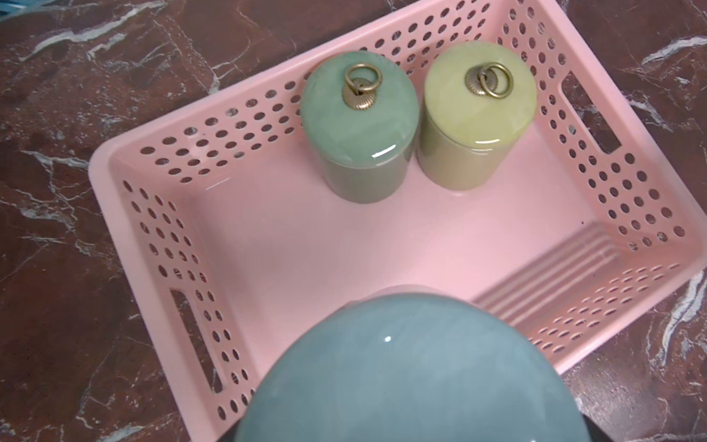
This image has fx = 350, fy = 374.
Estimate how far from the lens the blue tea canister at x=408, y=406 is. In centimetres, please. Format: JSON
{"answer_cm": 6.4}
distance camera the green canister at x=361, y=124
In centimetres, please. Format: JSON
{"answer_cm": 23.0}
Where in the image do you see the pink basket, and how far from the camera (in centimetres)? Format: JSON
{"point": [144, 222], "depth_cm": 25.2}
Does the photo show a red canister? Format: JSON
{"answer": false}
